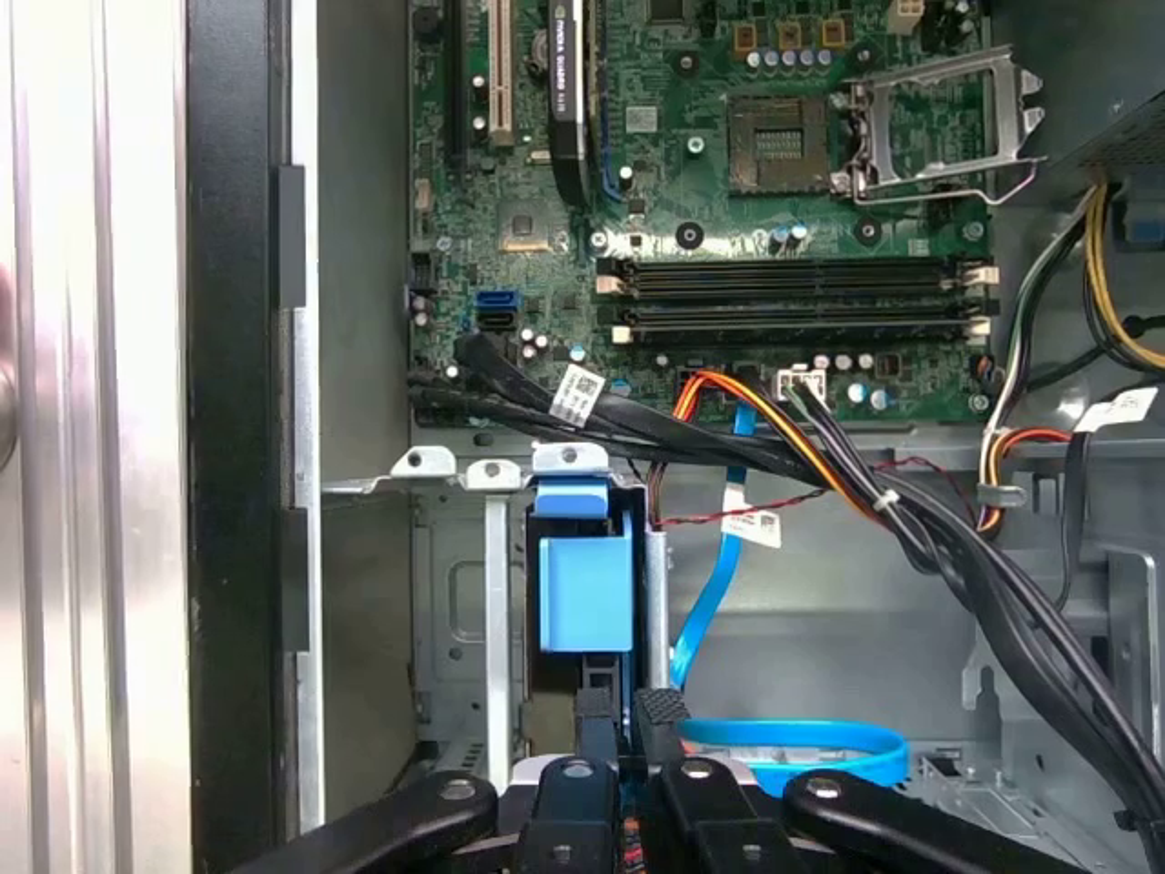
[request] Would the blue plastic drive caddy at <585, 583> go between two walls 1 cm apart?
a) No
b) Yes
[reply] a)
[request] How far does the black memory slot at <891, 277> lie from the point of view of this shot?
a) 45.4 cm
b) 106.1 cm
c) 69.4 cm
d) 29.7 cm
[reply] d)
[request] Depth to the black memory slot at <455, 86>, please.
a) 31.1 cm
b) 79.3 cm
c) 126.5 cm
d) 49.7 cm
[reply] a)
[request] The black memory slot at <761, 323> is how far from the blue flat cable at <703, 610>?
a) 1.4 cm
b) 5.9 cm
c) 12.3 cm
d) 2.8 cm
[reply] c)
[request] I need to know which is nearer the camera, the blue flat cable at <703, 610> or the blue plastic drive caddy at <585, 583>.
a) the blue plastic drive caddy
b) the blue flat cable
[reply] a)
